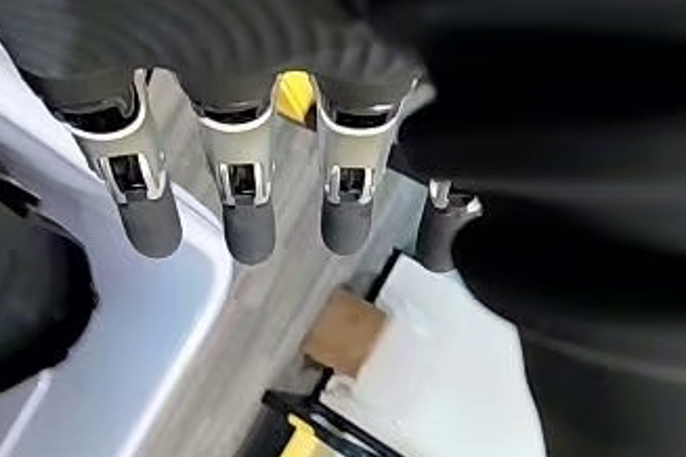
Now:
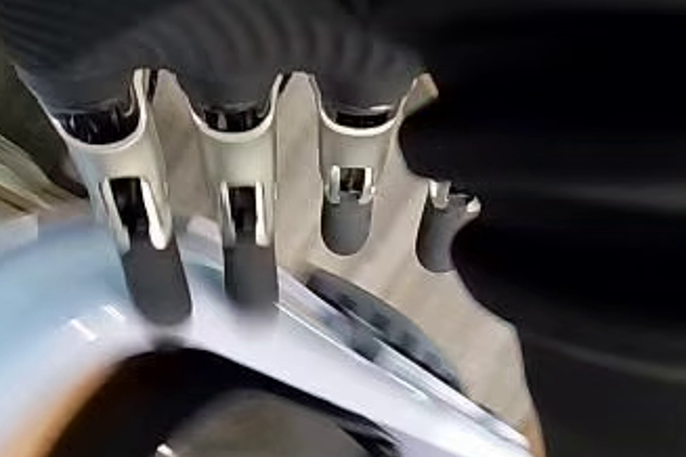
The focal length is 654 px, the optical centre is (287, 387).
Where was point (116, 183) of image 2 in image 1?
on the gripper
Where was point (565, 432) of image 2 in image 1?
on the gripper
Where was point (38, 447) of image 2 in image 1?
out of view
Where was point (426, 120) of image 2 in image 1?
on the gripper
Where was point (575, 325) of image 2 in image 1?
on the gripper
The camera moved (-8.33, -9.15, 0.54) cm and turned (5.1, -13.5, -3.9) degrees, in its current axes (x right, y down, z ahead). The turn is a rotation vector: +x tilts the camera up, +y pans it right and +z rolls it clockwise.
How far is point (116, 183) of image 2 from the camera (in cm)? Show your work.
Match in image 1: it moves with the camera, so can't triangulate
Depth by eye ≈ 11.2 cm
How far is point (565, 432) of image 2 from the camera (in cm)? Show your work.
Match in image 1: it moves with the camera, so can't triangulate
Depth by eye ≈ 7.2 cm
